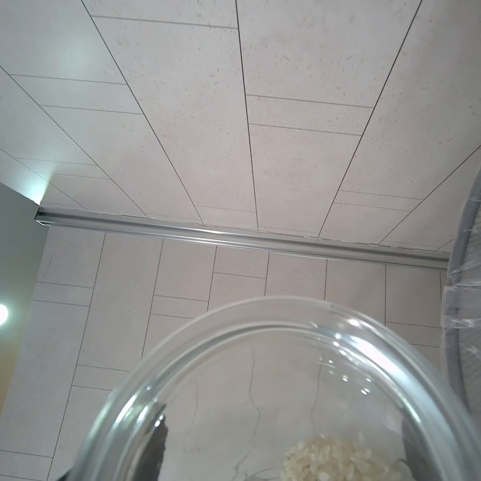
Tell me the sideways distance I'd have to cover to line up with the off-white moldy rice seen at column 345, row 465.
Answer:
0.016 m to the right
